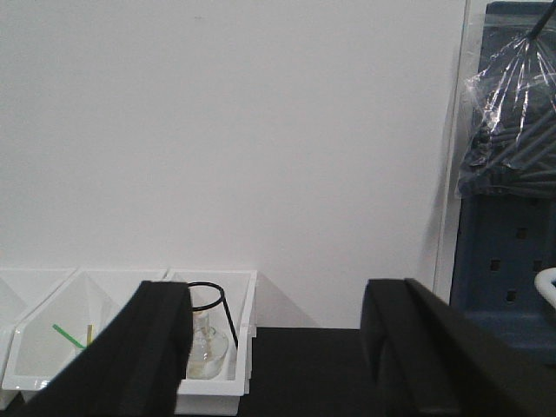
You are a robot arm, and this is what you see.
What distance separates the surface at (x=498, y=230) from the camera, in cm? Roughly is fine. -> The depth is 71 cm.
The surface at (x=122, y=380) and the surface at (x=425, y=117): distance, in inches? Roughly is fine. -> My estimate is 27 in.
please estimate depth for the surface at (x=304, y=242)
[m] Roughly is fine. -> 0.75 m.
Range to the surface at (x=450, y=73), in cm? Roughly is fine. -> Its depth is about 67 cm.
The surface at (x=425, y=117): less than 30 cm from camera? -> no
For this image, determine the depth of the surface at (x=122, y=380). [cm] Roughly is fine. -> Roughly 7 cm from the viewpoint.
